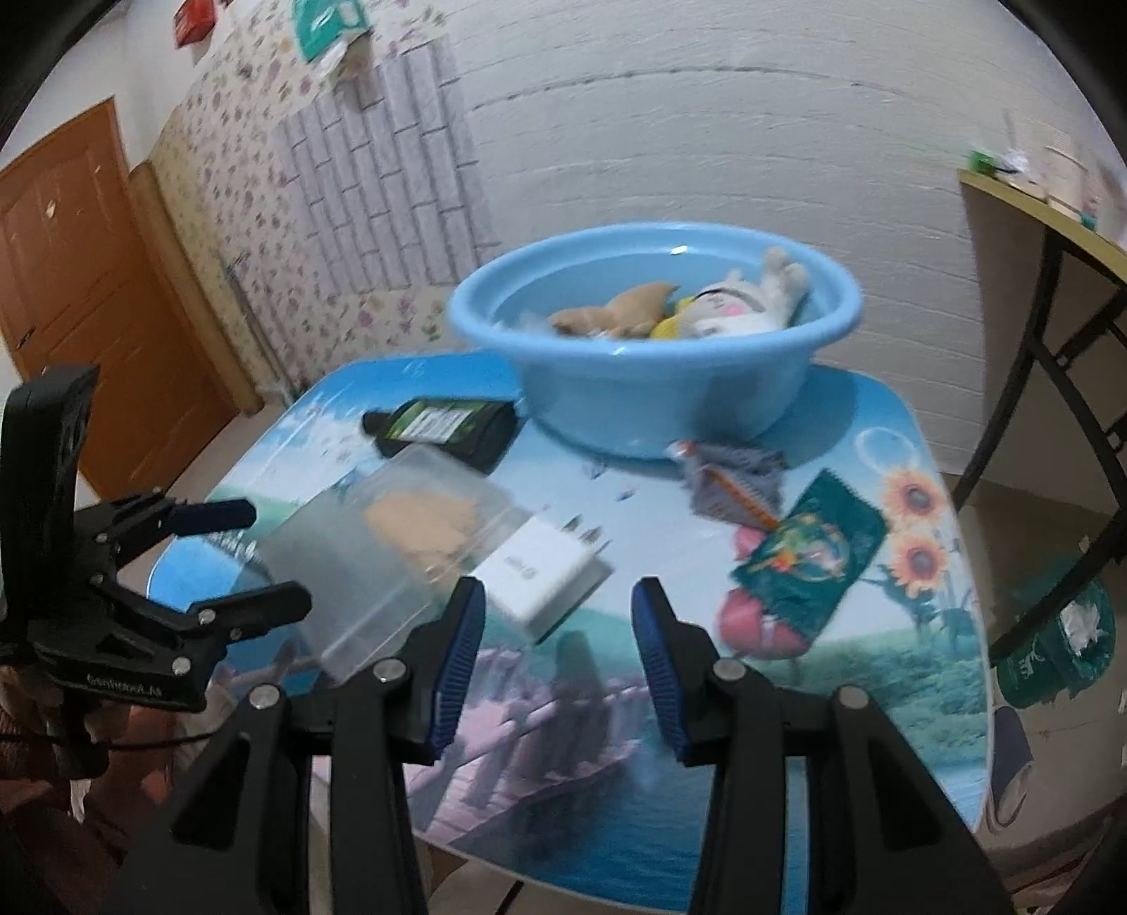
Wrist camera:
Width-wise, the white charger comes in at 1.8 inches.
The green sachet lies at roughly 6.8 inches from the camera.
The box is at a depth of 7.7 inches.
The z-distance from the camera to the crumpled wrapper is 7.5 inches.
